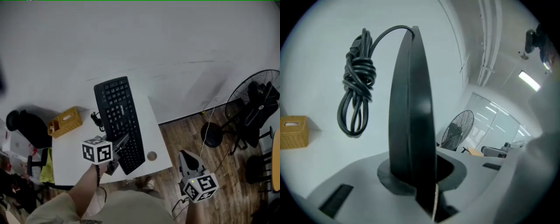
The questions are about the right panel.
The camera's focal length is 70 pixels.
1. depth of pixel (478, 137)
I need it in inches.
62.2 in
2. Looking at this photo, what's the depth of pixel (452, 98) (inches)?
53.9 in
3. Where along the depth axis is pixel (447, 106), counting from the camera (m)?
1.390 m
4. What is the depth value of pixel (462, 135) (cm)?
94.5 cm
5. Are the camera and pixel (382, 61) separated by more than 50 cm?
no
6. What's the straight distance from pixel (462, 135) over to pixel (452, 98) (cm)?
79.9 cm
